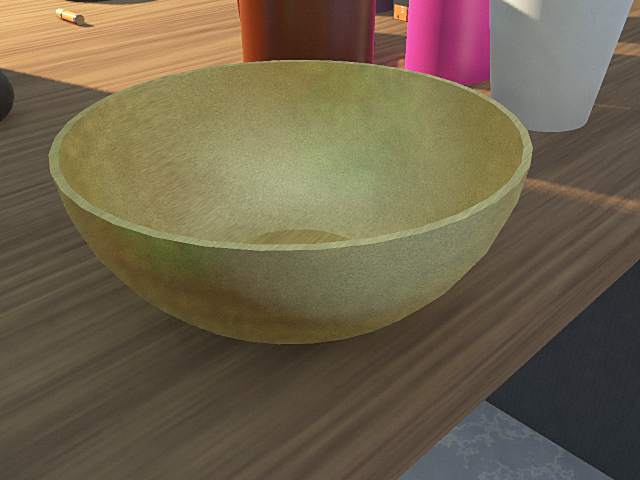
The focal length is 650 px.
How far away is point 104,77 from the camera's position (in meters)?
0.521

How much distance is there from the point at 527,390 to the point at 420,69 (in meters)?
1.012

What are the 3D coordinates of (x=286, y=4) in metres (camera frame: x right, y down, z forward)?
(-0.020, -0.141, 0.390)

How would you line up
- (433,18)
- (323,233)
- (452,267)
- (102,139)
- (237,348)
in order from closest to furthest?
(452,267), (237,348), (102,139), (323,233), (433,18)

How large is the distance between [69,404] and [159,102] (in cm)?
14.1

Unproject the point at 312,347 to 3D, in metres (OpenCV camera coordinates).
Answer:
(-0.003, 0.040, 0.243)

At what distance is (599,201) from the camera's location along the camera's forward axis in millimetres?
339

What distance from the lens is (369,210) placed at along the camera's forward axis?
1.017 ft

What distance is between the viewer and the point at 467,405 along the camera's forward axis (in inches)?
9.73

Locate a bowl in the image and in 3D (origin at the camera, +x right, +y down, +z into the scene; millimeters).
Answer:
(291, 188), at (-14, -25, 322)

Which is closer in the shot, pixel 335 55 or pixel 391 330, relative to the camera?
pixel 391 330

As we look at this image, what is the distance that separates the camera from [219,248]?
6.80 inches

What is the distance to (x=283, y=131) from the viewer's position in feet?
1.067

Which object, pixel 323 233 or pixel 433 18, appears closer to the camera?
pixel 323 233

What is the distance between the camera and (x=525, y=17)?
0.383m

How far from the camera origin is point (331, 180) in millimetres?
322

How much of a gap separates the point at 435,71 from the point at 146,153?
280 millimetres

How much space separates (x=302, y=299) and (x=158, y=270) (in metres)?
0.042
